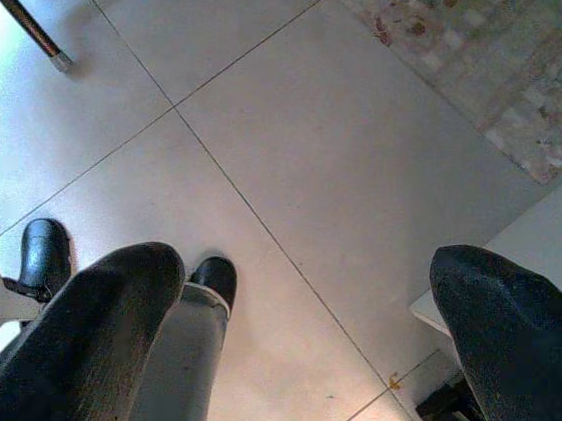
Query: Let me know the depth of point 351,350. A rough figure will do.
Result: The depth of point 351,350 is 26 inches.
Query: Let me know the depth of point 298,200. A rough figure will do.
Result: The depth of point 298,200 is 26 inches.
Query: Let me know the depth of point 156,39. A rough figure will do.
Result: The depth of point 156,39 is 26 inches.
